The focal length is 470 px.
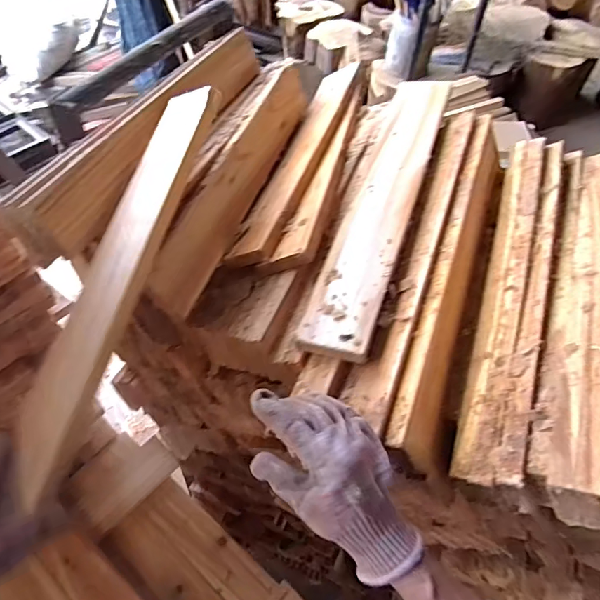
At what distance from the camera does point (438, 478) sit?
492 millimetres

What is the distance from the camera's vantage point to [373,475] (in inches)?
15.41

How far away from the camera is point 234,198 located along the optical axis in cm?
63.9

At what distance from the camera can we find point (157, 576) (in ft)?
2.346

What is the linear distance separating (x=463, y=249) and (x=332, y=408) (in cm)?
29.3

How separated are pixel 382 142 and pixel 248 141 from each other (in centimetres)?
19.3

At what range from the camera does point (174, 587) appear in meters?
0.708

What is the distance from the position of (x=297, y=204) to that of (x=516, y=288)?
0.924ft

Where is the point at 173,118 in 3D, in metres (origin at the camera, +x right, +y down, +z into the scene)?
(-0.160, -0.226, 0.582)

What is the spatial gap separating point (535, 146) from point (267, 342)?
490 millimetres

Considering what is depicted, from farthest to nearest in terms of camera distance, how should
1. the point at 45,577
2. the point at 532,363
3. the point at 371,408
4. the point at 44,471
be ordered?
the point at 45,577
the point at 532,363
the point at 371,408
the point at 44,471

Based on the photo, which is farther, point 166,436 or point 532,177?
point 166,436

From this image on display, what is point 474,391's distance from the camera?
0.516m

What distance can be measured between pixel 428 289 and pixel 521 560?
0.466 meters

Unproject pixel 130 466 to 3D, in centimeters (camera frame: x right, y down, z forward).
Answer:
(-31.0, 30.3, 81.2)

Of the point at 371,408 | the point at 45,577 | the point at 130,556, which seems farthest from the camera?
the point at 130,556

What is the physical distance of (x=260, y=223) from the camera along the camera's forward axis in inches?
24.22

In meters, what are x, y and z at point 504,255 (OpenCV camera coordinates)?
(0.244, -0.054, 0.619)

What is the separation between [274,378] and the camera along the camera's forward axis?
54.8 cm

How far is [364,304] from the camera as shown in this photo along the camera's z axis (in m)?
0.510

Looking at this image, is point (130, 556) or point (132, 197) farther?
point (130, 556)

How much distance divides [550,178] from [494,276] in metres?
0.185

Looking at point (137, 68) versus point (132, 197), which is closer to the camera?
point (132, 197)
